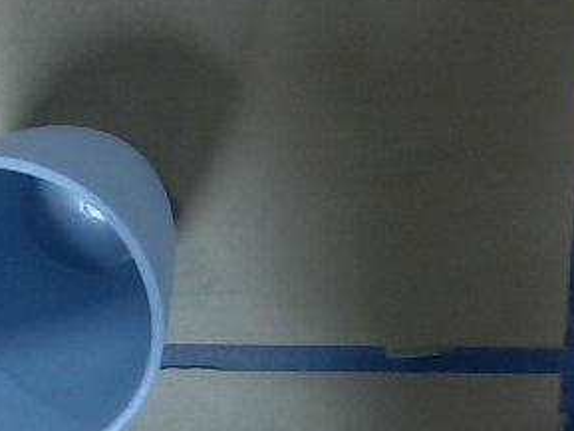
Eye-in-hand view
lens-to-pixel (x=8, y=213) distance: 322 mm.
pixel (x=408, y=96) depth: 316 mm.
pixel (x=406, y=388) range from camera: 346 mm.
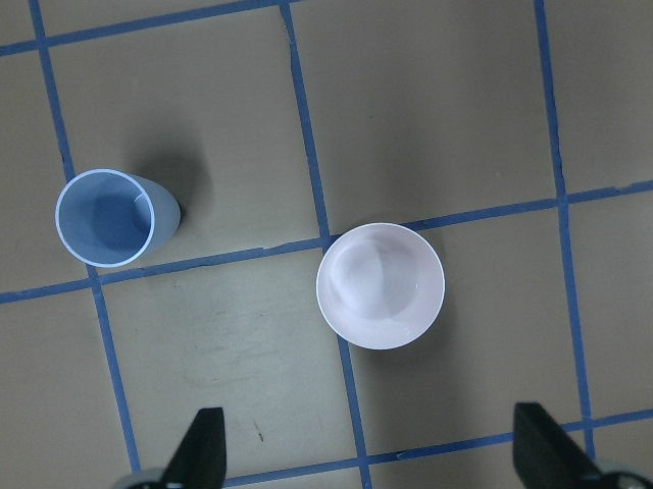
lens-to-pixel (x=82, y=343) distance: 503 mm.
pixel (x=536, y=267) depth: 491 mm.
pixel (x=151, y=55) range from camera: 461 mm.
